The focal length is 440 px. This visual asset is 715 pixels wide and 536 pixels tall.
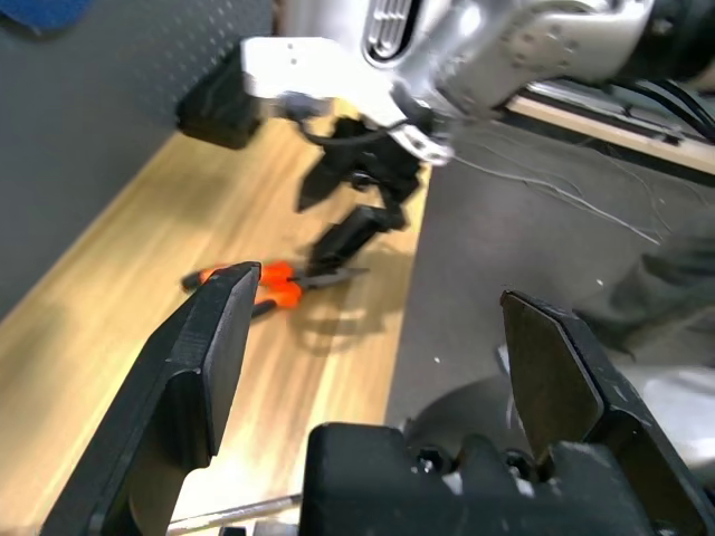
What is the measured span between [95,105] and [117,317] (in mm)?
171

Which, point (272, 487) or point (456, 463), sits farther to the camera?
point (272, 487)

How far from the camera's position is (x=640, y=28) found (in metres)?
0.220

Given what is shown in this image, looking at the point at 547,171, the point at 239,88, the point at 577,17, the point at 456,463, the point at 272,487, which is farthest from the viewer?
the point at 547,171

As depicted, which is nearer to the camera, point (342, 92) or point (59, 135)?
point (342, 92)

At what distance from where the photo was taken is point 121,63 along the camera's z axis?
367 millimetres

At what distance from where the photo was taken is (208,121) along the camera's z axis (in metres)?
0.472

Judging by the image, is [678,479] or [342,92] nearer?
[678,479]

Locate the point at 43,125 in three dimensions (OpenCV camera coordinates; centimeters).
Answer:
(-21.4, -10.2, 30.6)

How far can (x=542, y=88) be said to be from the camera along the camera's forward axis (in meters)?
1.846

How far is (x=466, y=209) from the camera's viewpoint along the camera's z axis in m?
1.521

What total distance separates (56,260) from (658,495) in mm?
413

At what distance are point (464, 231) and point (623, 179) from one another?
34.13 inches

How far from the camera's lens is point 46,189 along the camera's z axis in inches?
12.84

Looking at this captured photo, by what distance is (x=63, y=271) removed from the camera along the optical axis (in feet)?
1.184

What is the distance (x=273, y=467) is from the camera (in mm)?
291

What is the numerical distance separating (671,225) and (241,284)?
1.969 m

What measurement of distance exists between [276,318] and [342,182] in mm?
126

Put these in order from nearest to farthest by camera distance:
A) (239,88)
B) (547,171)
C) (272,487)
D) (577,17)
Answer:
(577,17) → (272,487) → (239,88) → (547,171)

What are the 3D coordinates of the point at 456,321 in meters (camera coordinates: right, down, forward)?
(0.291, 0.138, 1.217)

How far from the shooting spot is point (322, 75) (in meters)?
0.254

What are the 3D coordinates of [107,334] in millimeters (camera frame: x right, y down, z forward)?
(-184, 48, 333)

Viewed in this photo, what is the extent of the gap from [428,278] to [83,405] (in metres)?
1.077
